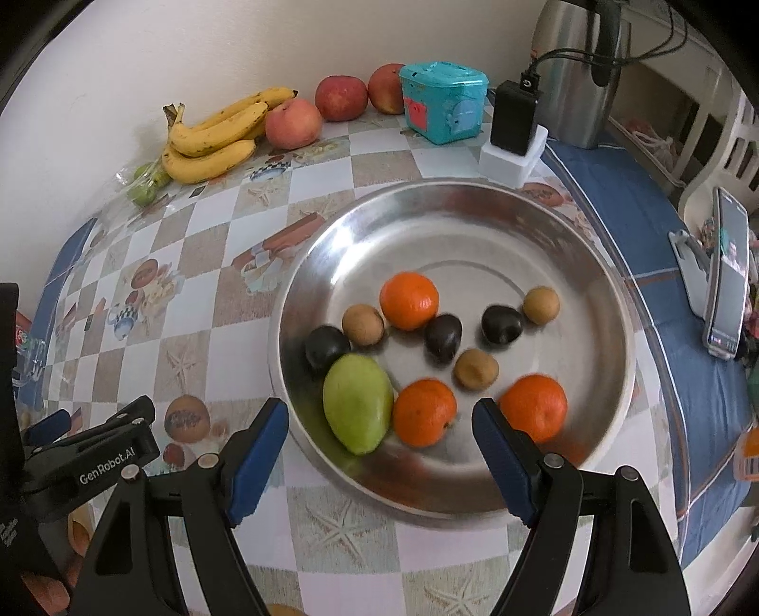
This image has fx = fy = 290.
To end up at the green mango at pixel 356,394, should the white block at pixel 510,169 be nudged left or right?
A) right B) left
B)
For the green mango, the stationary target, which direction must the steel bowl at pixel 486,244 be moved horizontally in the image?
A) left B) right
A)
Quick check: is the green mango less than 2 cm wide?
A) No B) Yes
A)
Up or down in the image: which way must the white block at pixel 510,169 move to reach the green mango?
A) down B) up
A)
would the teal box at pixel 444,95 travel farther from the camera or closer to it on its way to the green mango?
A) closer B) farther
A)
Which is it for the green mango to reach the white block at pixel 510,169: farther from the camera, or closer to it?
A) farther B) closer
A)
